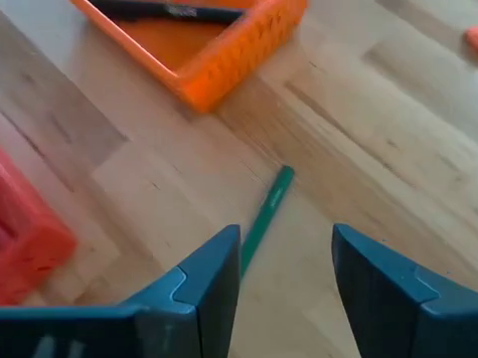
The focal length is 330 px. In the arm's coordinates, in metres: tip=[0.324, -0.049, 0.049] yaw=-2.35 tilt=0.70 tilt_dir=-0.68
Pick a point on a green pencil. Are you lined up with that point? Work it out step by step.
Green pencil: pixel (266, 213)
Where the gripper would land, going straight down: (291, 257)
Offset right in the picture: about -0.013 m
Offset up in the picture: about 0.023 m
Picture right, in the arm's axes = (cos(yaw), sin(yaw)) = (cos(-2.35), sin(-2.35)) = (-0.703, -0.711)
Picture up, in the arm's axes = (-sin(yaw), cos(yaw)) = (0.711, -0.703)
Move = offset right * picture right + offset up * picture up = -0.013 * (-0.703, -0.711) + 0.023 * (0.711, -0.703) = (0.025, -0.007) m
Target = tip + move = (0.324, -0.049) + (0.025, -0.007) = (0.349, -0.056) m
Length of the move = sqrt(0.025^2 + (-0.007)^2) = 0.026 m
Lined up (within 0.02 m)? 0.026 >= 0.02, so no
